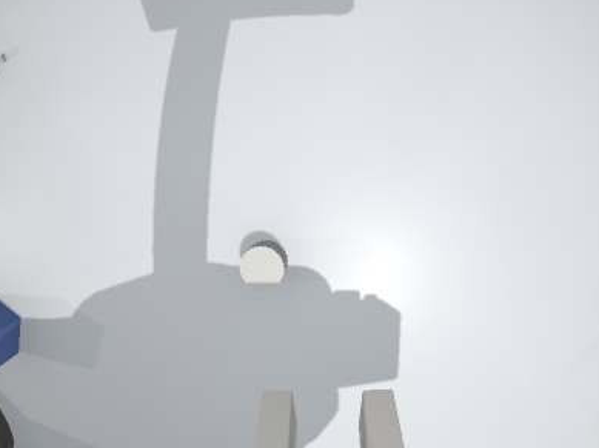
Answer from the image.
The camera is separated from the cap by 14 centimeters.
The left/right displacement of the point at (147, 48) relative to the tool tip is 8 centimeters to the left.
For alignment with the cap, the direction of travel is left.
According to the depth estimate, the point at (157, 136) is 14 centimeters from the camera.
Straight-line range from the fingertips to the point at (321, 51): 14 centimeters.
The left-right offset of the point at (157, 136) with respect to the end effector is 7 centimeters to the left.
